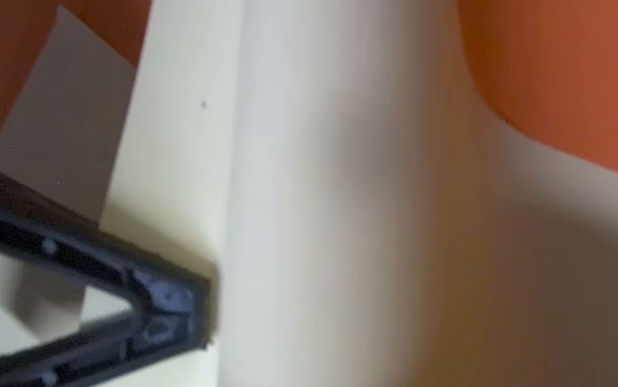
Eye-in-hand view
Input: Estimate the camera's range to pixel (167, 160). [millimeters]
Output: around 152mm
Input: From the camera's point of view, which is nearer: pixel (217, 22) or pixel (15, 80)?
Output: pixel (217, 22)
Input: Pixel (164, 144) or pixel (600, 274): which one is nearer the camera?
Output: pixel (600, 274)
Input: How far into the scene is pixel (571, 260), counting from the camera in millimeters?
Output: around 96mm
